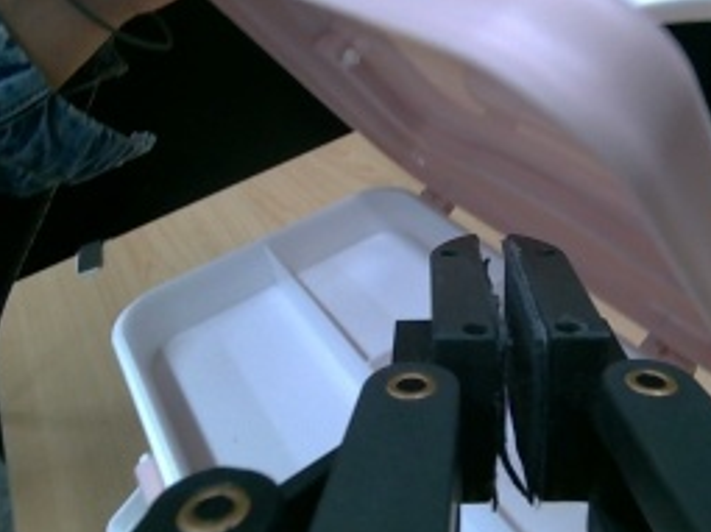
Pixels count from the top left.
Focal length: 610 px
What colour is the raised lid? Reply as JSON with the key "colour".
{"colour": "pink"}
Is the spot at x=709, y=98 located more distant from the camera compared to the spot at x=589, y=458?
yes
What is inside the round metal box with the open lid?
The box isn't round or metal; it's a rectangular plastic one, and looks empty.
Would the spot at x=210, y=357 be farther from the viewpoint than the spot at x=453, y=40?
yes
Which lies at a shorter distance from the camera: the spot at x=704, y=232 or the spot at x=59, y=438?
spot at x=704, y=232
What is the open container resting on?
A light wooden table.
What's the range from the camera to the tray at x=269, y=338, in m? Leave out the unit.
0.293
